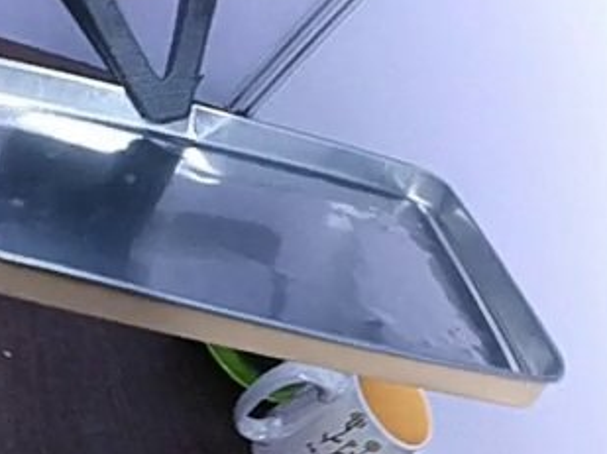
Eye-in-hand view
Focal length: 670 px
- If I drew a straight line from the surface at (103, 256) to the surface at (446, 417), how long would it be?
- My estimate is 23.0 inches.
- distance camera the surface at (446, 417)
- Its depth is about 26.5 inches.
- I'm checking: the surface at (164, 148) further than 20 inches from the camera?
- No.
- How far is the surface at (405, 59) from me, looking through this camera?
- It's about 30.8 inches away.
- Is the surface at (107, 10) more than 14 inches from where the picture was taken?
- No.
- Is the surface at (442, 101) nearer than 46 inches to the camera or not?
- Yes.
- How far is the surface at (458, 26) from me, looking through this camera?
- The surface at (458, 26) sits about 29.1 inches away.
